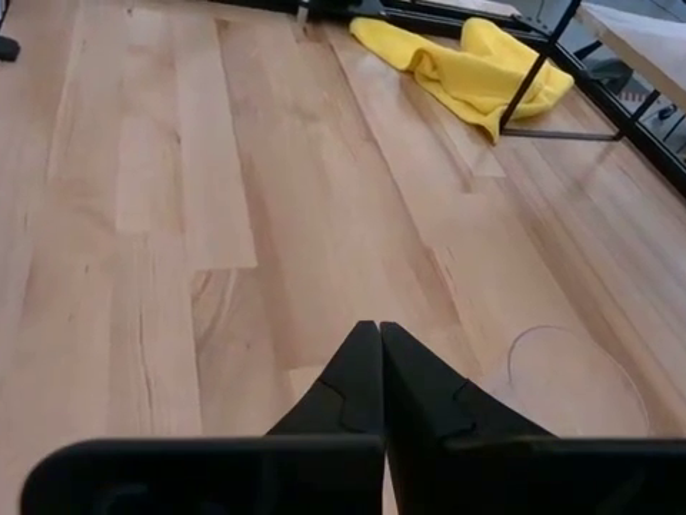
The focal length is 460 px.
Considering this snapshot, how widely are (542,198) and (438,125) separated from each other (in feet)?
0.44

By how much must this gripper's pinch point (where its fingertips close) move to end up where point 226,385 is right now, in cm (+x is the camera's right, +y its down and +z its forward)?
(-7.6, 5.2, 15.1)

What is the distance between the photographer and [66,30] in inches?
17.26

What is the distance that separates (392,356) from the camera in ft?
0.28

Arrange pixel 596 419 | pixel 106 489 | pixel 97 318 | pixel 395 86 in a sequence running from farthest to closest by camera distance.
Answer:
1. pixel 395 86
2. pixel 596 419
3. pixel 97 318
4. pixel 106 489

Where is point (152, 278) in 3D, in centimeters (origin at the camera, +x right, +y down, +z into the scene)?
(-12.0, 1.3, 29.2)

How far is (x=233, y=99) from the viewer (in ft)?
1.43

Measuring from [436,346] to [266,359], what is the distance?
0.12 metres

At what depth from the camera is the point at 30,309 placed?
0.26 metres

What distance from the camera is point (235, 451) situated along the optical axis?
0.04m

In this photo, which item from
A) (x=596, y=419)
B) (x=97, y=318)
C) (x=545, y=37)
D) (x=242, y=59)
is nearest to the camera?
(x=97, y=318)

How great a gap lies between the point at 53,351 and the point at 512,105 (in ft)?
1.57

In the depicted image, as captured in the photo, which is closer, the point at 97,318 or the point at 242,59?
the point at 97,318

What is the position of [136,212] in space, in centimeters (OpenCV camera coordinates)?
(-14.3, -3.1, 32.2)

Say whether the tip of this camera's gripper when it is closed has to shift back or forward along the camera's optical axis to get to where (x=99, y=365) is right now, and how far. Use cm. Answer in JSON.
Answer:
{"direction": "forward", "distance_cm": 14.0}

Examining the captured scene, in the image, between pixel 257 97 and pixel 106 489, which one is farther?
pixel 257 97

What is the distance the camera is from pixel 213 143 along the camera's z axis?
38.9 cm

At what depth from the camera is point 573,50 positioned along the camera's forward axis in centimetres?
70.5

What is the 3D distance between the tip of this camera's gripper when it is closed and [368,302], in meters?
0.22

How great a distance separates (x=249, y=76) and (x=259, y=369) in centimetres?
32.0

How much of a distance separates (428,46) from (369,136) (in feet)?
0.53

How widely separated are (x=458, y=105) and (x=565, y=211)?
0.17 m

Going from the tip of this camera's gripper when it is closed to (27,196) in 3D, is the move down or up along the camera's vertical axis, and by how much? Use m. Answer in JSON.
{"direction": "up", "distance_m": 0.060}

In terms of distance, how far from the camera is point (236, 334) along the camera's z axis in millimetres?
282

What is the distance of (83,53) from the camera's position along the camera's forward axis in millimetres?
422

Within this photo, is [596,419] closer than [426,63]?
Yes

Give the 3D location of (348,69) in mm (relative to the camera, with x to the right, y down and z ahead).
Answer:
(6, -213, 529)
